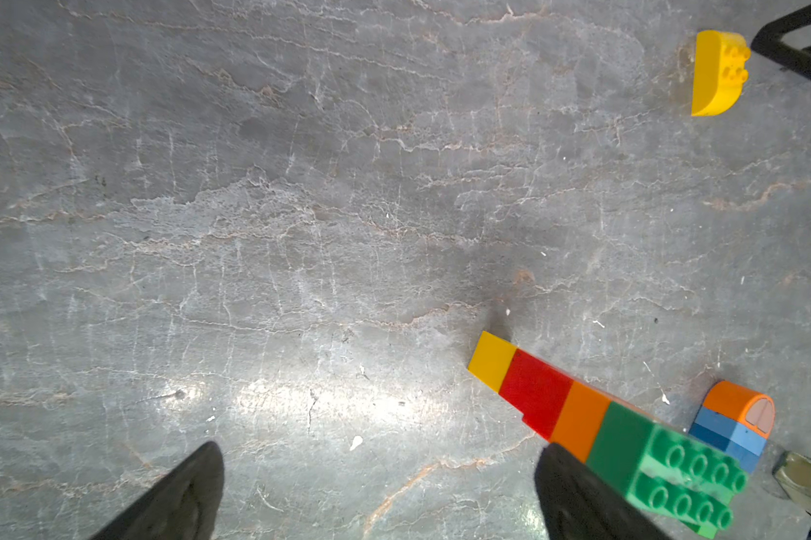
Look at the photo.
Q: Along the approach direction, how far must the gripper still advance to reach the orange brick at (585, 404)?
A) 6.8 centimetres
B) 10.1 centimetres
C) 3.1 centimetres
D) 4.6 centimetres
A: D)
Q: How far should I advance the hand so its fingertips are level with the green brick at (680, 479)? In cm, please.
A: 1.6 centimetres
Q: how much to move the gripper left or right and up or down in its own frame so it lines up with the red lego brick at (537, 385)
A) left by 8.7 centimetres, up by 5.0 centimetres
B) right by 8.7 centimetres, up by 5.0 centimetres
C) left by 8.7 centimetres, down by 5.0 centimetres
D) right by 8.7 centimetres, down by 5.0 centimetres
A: D)
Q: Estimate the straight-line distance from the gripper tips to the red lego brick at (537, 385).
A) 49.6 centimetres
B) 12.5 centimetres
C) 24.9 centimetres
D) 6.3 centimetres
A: B)
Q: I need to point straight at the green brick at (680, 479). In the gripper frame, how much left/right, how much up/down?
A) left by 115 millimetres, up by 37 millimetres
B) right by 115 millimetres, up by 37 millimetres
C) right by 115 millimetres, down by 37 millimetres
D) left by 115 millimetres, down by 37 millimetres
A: C)
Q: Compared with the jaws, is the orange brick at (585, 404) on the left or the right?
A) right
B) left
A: A)
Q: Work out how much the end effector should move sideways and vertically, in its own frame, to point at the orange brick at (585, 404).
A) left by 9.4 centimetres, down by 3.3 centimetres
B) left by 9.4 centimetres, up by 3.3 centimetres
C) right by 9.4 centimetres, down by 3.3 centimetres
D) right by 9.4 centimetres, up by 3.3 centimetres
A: C)
